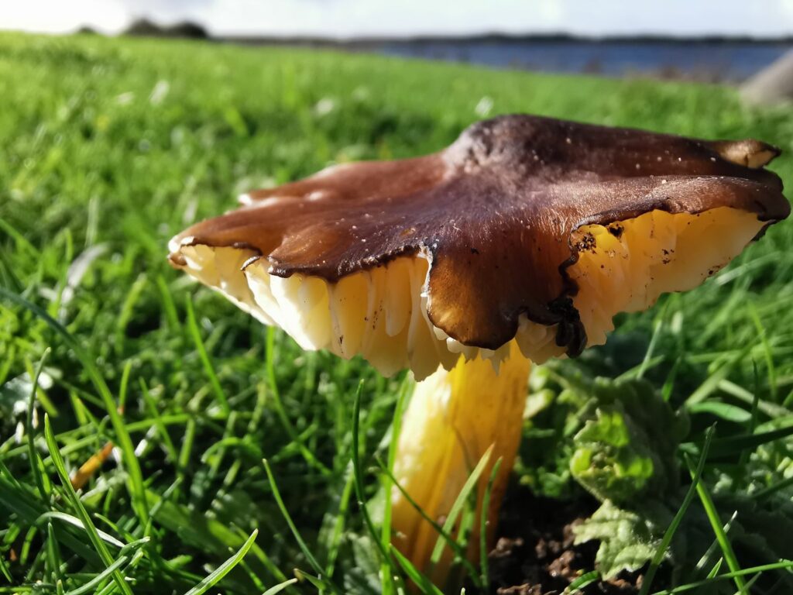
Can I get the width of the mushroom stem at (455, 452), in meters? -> 0.013m
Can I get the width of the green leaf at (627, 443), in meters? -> 0.013m
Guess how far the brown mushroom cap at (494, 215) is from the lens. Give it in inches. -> 3.7in
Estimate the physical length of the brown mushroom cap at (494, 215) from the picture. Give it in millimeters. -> 59mm
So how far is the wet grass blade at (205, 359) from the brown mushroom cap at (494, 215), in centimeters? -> 4.3cm
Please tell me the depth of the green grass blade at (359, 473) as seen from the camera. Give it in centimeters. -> 9.8cm
